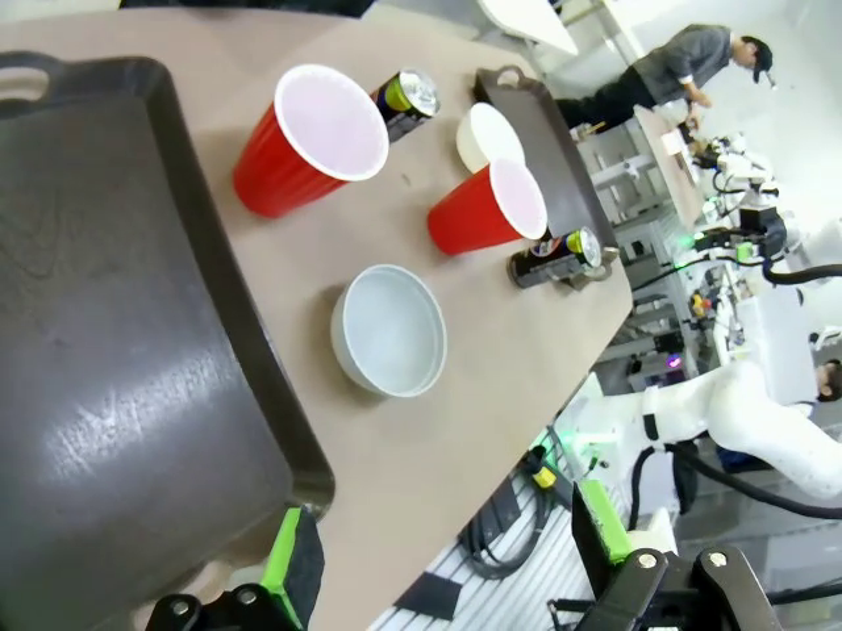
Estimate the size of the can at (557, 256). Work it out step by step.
Actual size ≈ 12.5 cm
Edge pixels: (508, 267), (600, 248)
Apparent size = sqrt((600 - 508)^2 + (267 - 248)^2) = 94 px
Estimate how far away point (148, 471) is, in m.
0.279
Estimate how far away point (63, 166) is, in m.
0.262
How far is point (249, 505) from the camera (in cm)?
33.4
